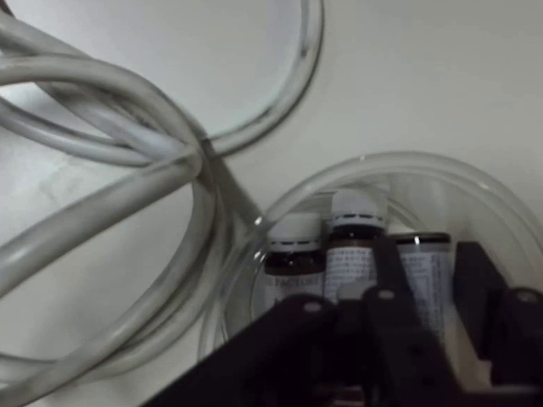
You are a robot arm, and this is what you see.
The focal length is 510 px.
1. The whitish-labelled bottle at (x=427, y=275) is how far from the camera in centimetres? Just the number.
18
2. How much distance separates the camera from point (x=296, y=12) in centimetres? Just the number.
21
3. Who is nearer to the camera, point (x=165, y=11) or point (x=457, y=337)?
point (x=457, y=337)
